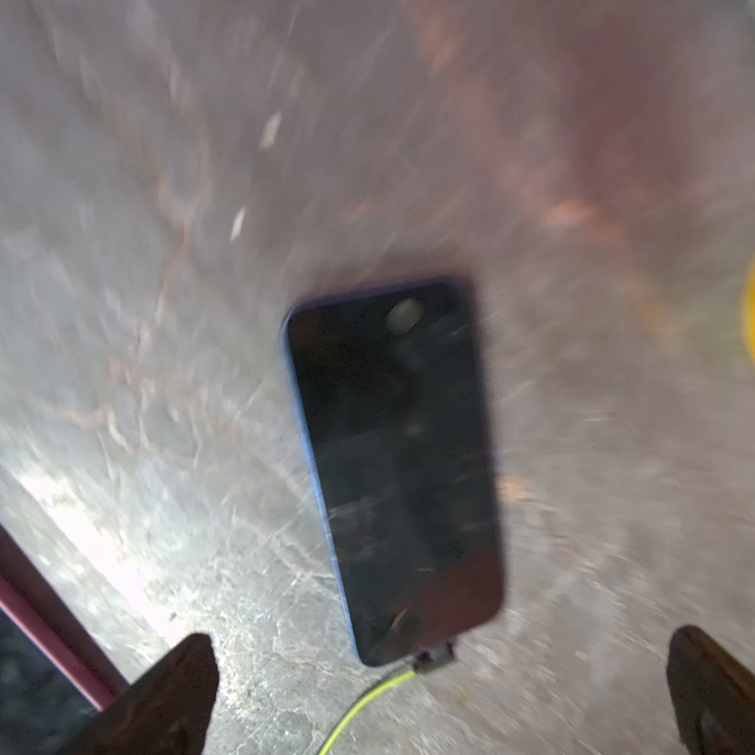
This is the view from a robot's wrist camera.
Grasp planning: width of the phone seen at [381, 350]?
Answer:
about 72 mm
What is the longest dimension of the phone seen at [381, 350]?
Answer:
about 152 mm
